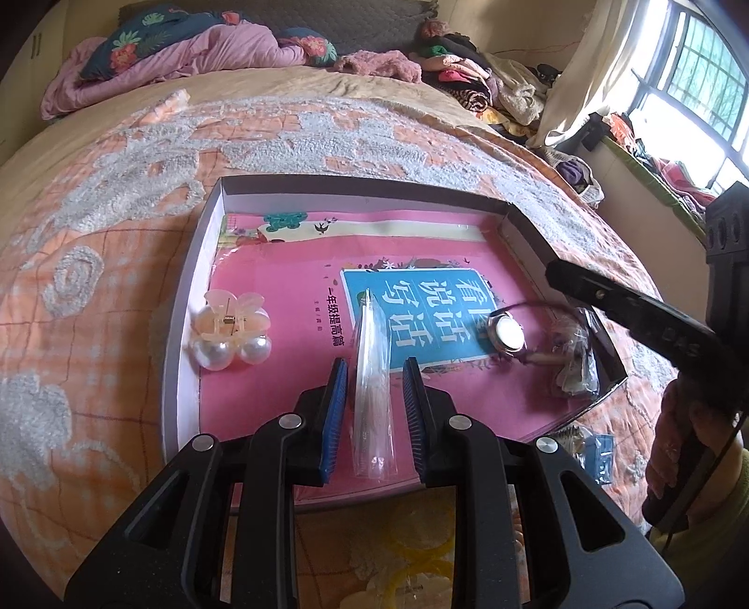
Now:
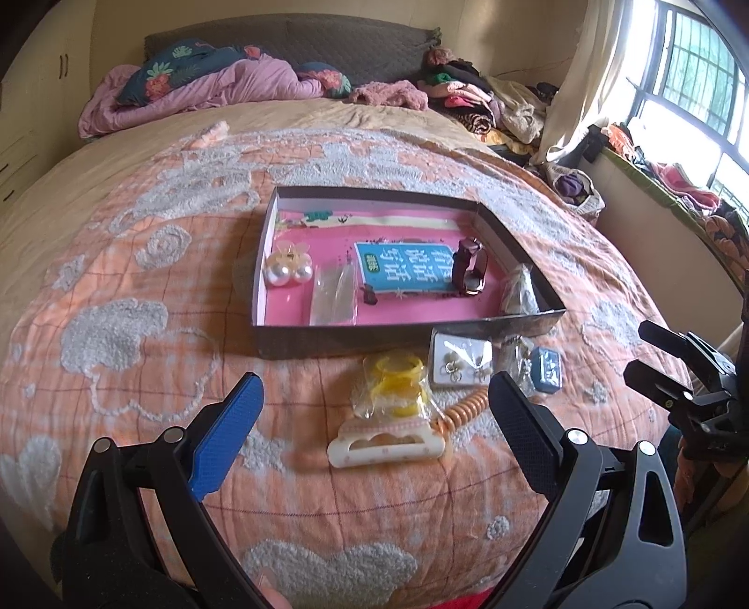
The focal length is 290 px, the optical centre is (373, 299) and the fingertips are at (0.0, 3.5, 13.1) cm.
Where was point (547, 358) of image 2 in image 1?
[602, 448]
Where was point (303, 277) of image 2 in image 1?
[255, 355]
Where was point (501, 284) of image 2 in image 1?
[549, 334]
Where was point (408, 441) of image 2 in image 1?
out of view
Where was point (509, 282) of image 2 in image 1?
[562, 337]
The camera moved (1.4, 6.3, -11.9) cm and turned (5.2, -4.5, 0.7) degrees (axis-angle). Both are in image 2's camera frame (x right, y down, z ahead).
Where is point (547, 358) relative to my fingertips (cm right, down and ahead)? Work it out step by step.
Same point in image 1: (602, 448)
Lens distortion: too large to triangulate
Depth by eye ≈ 23.6 cm
Right of the camera ≈ 16.6 cm
Down from the camera ≈ 5.7 cm
From the fingertips = (right, down, depth) - fingertips = (16.6, 5.7, 23.6) - (0.0, 3.5, 13.1) = (16.6, 2.2, 10.5) cm
Would closing now pinch that exact spot? no
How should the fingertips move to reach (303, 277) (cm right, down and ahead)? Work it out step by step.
Same point in image 1: (255, 355)
Lens distortion: small
Without the rotation = (255, 355) rotated by (-5.2, 4.5, -0.7) degrees = (279, 382)
Shift in y = 382 - 277 = 105 px
Pixels from centre = 382 - 299 = 83 px
Depth = (focal length * move down - pixels from centre * move ahead) / shift = (290 * 6.3 - 83 * (-11.9)) / 105 = (1827 - (-987.7)) / 105 = 2814.7 / 105 = 26.8 cm
Right of the camera ≈ -6.7 cm
Down from the camera ≈ -2.1 cm
From the fingertips = (right, down, depth) - fingertips = (-6.7, -2.1, 26.8) - (0.0, 3.5, 13.1) = (-6.7, -5.6, 13.7) cm
Would closing now pinch that exact spot? no
